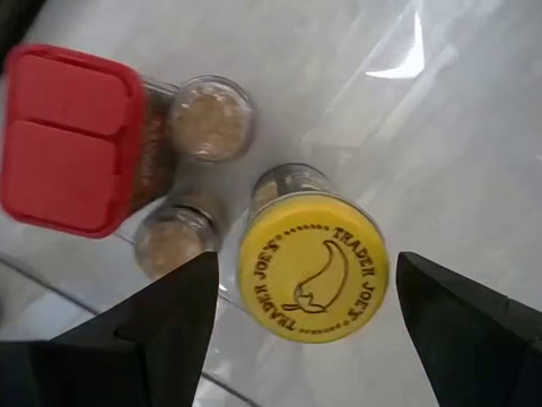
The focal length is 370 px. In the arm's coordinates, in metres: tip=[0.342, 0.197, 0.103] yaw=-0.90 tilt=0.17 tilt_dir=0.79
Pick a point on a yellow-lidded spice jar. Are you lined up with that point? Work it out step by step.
Yellow-lidded spice jar: at (308, 271)
Where the gripper would land: (311, 267)
Gap right in the picture: about -0.001 m
Gap up in the picture: about -0.002 m
Picture right, in the arm's axes = (cos(yaw), sin(yaw)) = (cos(-0.90), sin(-0.90)) = (0.622, -0.783)
Picture up, in the arm's axes = (-sin(yaw), cos(yaw)) = (0.783, 0.622)
Move = gap right * picture right + gap up * picture up = -0.001 * (0.622, -0.783) + (-0.002) * (0.783, 0.622) = (-0.002, 0.000) m
New position = tip + move = (0.342, 0.197) + (-0.002, 0.000) = (0.340, 0.197) m
Length of the move = sqrt((-0.002)^2 + 0.000^2) = 0.002 m
Lined up (within 0.02 m)? 0.002 < 0.02, so yes
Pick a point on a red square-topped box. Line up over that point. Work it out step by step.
Red square-topped box: at (67, 135)
Where the gripper would land: (311, 267)
Gap right in the picture: about -0.084 m
Gap up in the picture: about 0.042 m
Picture right, in the arm's axes = (cos(yaw), sin(yaw)) = (cos(-0.90), sin(-0.90)) = (0.622, -0.783)
Picture up, in the arm's axes = (-sin(yaw), cos(yaw)) = (0.783, 0.622)
Move = gap right * picture right + gap up * picture up = -0.084 * (0.622, -0.783) + 0.042 * (0.783, 0.622) = (-0.019, 0.092) m
New position = tip + move = (0.342, 0.197) + (-0.019, 0.092) = (0.323, 0.289) m
Length of the move = sqrt((-0.019)^2 + 0.092^2) = 0.094 m
Lined up already (within 0.02 m)? 0.094 >= 0.02, so no
